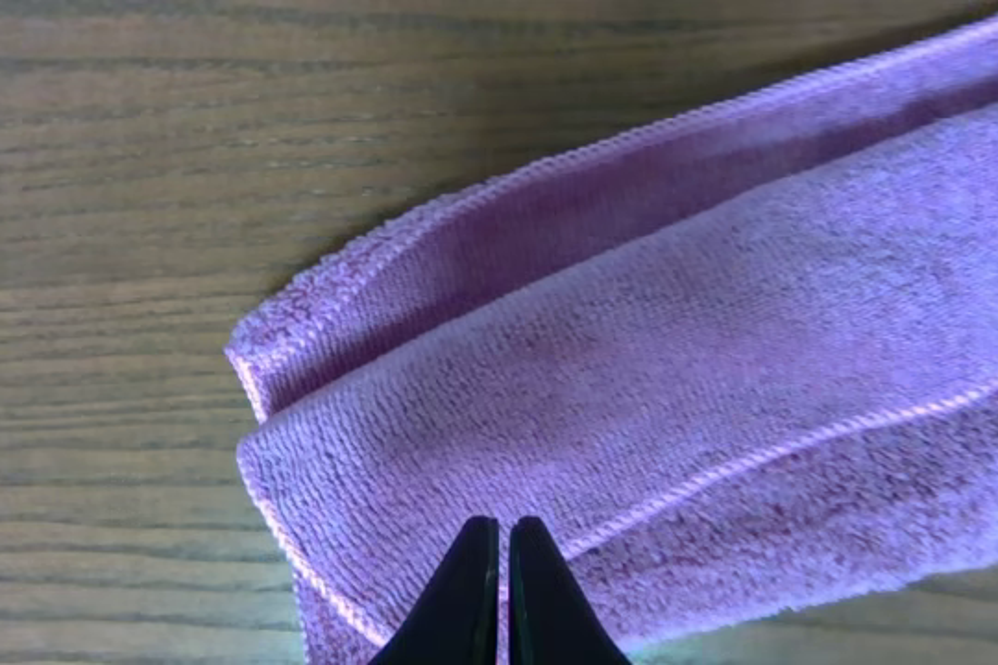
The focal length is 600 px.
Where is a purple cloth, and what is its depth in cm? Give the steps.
Pixel: (710, 344)
Edges: (638, 130), (753, 617)
Apparent size = sqrt((753 - 638)^2 + (617 - 130)^2) = 500 px
Actual size: about 12.2 cm
Depth = focal length * actual size / apparent size = 600 * 12.2 / 500 = 14.6 cm
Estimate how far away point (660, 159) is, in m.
0.15
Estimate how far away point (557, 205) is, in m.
0.15
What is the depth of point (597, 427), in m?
0.14
